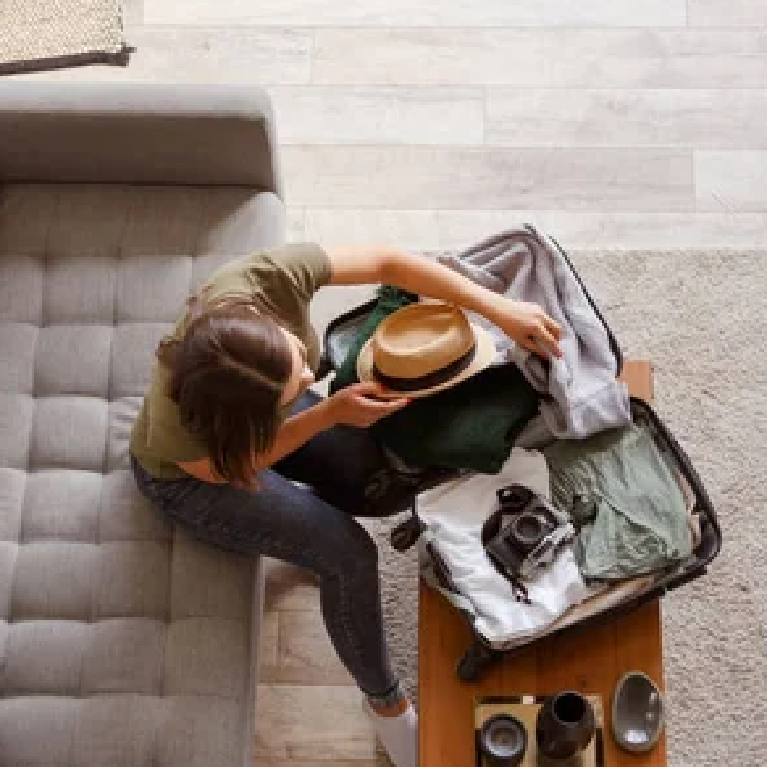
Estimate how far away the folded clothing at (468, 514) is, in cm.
227.0
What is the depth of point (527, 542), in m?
2.254
